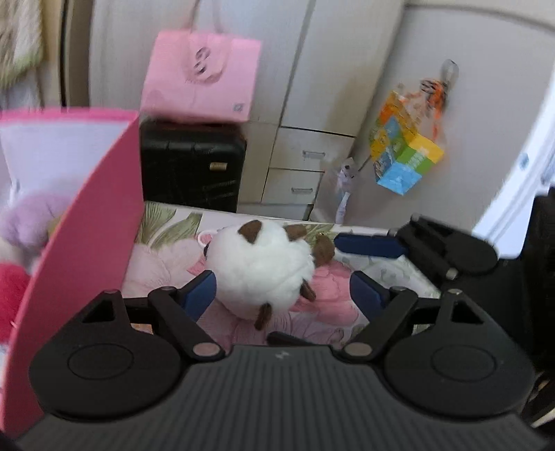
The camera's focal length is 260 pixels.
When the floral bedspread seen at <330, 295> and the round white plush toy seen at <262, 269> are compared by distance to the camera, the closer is the round white plush toy.
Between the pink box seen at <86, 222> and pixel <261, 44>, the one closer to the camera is the pink box seen at <86, 222>.
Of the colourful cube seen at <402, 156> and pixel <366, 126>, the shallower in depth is the colourful cube seen at <402, 156>.
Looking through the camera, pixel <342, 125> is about 97.0 centimeters away.
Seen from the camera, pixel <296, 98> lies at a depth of 85.0 centimeters.
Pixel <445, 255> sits 14.9 centimeters from the camera.
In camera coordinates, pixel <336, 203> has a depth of 105.6 centimeters.
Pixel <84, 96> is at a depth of 69.5 centimeters.
